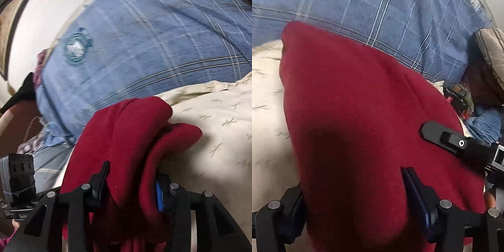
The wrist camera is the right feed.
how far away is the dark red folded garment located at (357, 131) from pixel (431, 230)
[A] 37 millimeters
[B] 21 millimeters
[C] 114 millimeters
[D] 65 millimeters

[D] 65 millimeters

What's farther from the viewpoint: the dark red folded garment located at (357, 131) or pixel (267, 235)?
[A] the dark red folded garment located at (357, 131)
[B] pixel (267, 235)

[A] the dark red folded garment located at (357, 131)

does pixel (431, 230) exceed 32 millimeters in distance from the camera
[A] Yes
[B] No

[A] Yes

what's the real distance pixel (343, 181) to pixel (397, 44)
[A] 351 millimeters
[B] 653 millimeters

[A] 351 millimeters

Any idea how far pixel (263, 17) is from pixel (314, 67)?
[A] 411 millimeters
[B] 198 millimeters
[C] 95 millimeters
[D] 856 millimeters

[B] 198 millimeters

